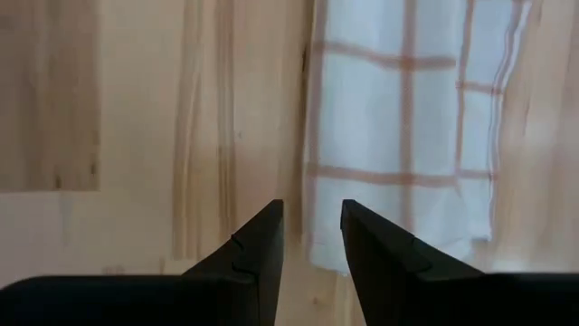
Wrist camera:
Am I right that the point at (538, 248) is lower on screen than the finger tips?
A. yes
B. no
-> A.
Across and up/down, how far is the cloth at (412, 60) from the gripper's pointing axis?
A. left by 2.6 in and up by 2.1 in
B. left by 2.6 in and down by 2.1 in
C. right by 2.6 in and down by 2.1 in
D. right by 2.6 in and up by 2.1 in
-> D.
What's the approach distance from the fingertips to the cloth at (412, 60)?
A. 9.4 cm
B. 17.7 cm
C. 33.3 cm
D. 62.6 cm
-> A.
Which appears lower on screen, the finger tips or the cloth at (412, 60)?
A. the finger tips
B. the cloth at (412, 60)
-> A.
